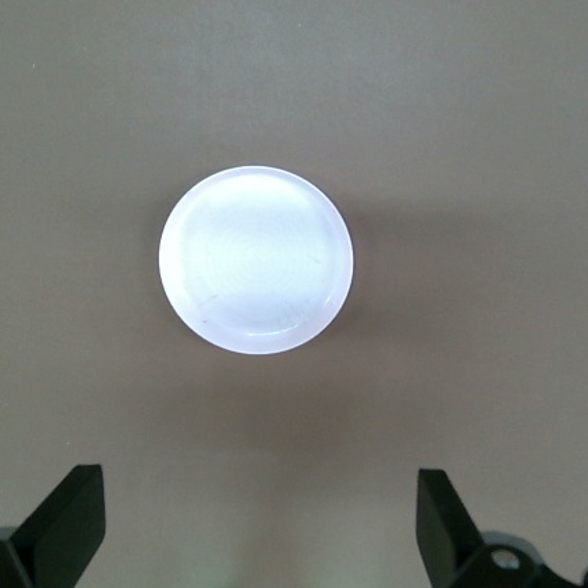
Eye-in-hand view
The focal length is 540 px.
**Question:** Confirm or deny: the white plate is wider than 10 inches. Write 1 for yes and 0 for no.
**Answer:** 0

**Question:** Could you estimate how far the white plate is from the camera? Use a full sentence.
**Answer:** Looking through the camera, the white plate is about 20.4 inches away.

